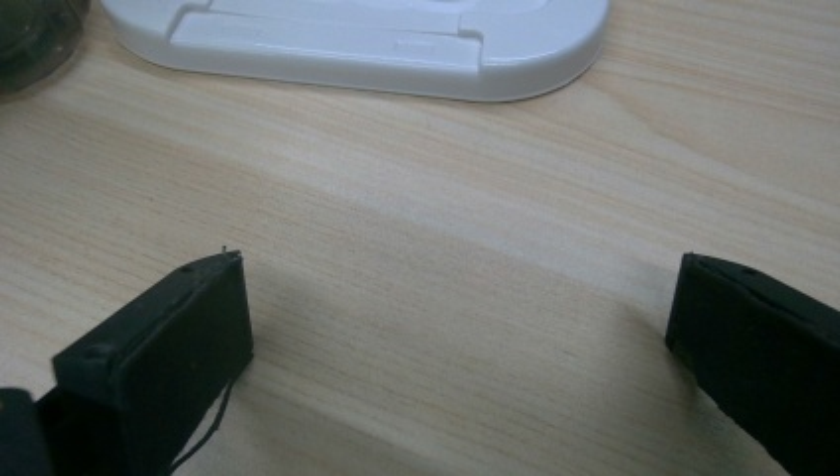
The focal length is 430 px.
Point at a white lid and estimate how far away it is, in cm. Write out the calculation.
Location: (476, 50)
Edge pixels: (131, 50), (597, 50)
Apparent span = 597 - 131 = 466 px
Real span ≈ 14.5 cm
Distance from the camera = focal length * real span / apparent span = 430 * 14.5 / 466 = 13.4 cm
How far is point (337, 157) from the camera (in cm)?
12.1
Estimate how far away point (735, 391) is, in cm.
6.9
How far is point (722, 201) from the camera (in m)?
0.114
